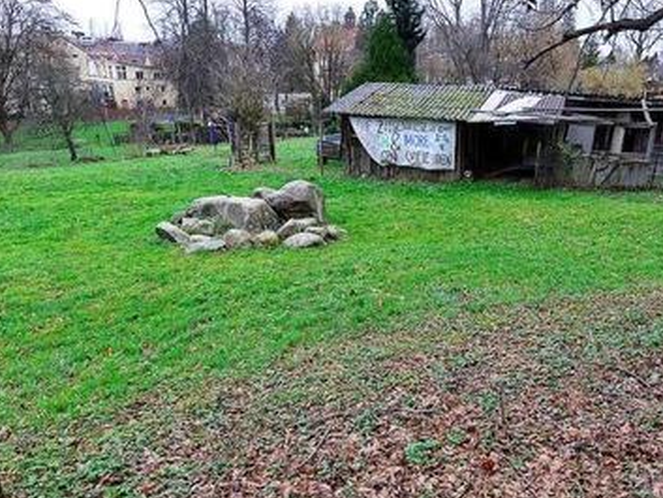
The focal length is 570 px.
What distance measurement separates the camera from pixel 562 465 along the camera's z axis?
3.66 metres

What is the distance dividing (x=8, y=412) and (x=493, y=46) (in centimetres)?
2777

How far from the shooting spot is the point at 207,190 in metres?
17.2

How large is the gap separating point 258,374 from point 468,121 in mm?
12776

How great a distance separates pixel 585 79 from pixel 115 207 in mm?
28207

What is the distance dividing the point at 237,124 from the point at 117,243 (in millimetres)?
12245

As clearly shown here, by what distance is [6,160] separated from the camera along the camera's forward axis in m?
30.3

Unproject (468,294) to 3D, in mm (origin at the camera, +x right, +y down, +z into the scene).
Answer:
(1904, 622, 7707)

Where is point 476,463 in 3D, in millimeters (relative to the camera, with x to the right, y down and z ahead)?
(1003, 1477, 3816)

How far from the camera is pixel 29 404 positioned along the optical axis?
5.68m

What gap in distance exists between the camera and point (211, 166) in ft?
75.2

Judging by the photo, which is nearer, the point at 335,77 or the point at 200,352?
the point at 200,352

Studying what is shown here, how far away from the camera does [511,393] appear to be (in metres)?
4.70

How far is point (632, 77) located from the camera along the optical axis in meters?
29.4

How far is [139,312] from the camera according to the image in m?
7.84

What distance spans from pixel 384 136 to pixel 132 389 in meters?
14.3

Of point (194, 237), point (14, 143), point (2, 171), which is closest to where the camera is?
point (194, 237)

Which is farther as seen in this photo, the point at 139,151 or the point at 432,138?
the point at 139,151

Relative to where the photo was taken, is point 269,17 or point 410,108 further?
point 269,17

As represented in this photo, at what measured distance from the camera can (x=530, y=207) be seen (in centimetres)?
1374

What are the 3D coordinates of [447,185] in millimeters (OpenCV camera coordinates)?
(3580, -1934, 17175)

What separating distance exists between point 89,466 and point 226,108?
22129mm

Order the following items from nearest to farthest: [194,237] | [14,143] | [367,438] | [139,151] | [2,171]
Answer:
[367,438] → [194,237] → [2,171] → [139,151] → [14,143]
